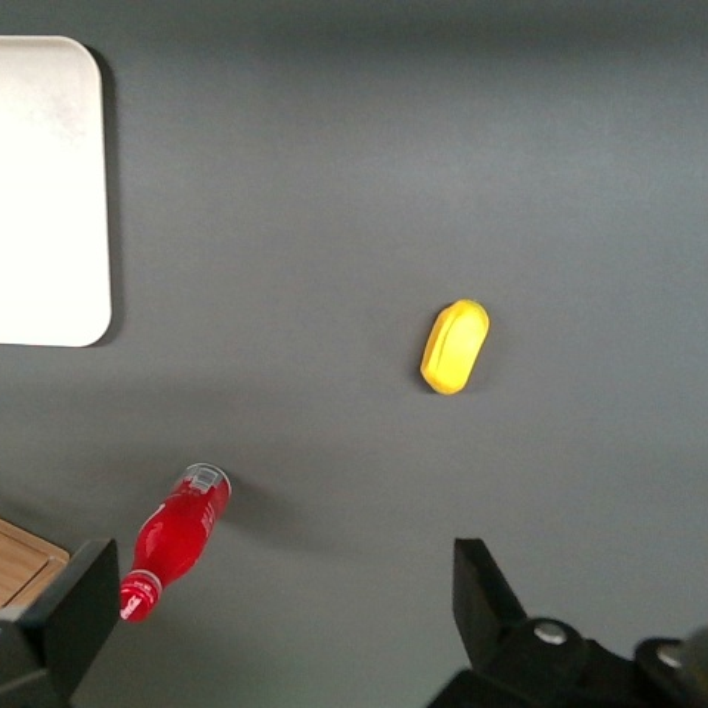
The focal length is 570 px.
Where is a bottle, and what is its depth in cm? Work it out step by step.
Pixel: (171, 537)
Edge pixels: (144, 523), (196, 562)
Span in the image = √((196 - 144)² + (562 - 523)²) = 65 px
Real span ≈ 5.2 cm
Depth = focal length · real span / span in the image = 570 · 5.2 / 65 = 45.6 cm
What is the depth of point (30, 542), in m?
0.57
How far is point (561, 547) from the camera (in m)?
0.56
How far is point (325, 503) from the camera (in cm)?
56.0
